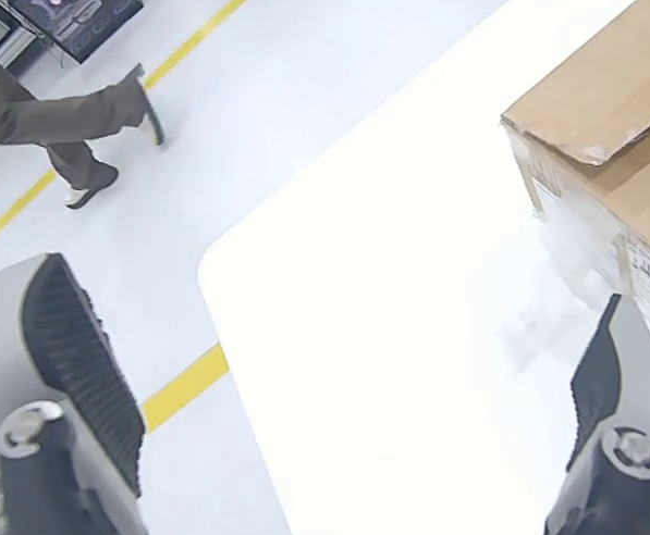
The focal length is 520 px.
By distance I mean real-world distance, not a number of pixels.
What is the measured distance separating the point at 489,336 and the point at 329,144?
1224 millimetres

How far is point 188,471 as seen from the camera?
1397 millimetres

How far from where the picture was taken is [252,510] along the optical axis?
1262mm

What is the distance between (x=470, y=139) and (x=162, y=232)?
4.735 feet

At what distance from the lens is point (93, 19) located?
8.810 feet

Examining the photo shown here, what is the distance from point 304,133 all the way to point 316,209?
108.2 cm

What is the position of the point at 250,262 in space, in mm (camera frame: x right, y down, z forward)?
(-101, -6, 719)

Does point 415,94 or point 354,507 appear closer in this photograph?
point 354,507

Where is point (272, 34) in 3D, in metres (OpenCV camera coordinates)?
(-0.205, -0.914, 2.043)

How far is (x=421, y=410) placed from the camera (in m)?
0.520

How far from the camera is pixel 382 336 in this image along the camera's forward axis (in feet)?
1.891

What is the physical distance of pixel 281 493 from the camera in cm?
55.6

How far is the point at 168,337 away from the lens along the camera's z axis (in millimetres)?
1637

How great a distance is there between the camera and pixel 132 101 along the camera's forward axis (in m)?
1.944

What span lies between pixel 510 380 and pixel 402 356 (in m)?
0.115

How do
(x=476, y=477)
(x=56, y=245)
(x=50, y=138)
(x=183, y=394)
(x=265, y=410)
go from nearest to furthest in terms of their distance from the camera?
(x=476, y=477), (x=265, y=410), (x=183, y=394), (x=50, y=138), (x=56, y=245)

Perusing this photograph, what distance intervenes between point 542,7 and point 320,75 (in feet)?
4.032

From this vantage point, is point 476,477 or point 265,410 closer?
point 476,477

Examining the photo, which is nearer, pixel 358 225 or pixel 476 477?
pixel 476 477

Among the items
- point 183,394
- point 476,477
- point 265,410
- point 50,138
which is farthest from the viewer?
point 50,138

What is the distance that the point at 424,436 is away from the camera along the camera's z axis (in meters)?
0.508

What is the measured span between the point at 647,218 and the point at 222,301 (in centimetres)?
52.6

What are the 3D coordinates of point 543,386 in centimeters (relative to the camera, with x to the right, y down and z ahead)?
(20.4, 11.1, 47.4)
